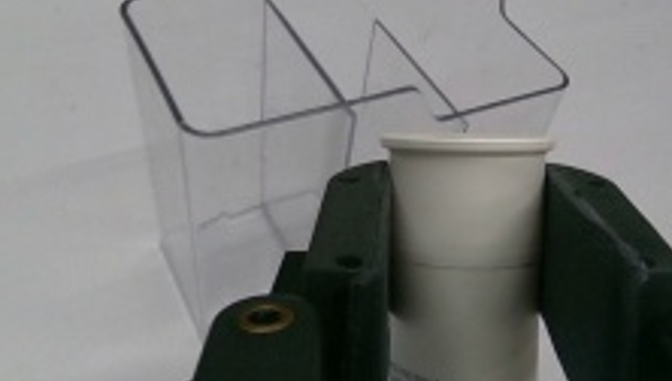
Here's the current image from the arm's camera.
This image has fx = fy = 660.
> Find the depth of the white cylindrical tube near 464,303. Use metres. Number only.
0.097
> Does the gap between the lens and the box near 280,137 exceed 0.08 meters? Return a boolean.
True
> From where the camera sits, does pixel 86,306 lie nearer than pixel 570,65? Return a boolean.
True
> For this image, determine the depth of pixel 28,261. Use metres. Number only.
0.251
> Tell me which of pixel 367,264 and pixel 104,270 sits nearer to the lens.
pixel 367,264
> Which is the far one, pixel 52,49 or pixel 449,370?
pixel 52,49
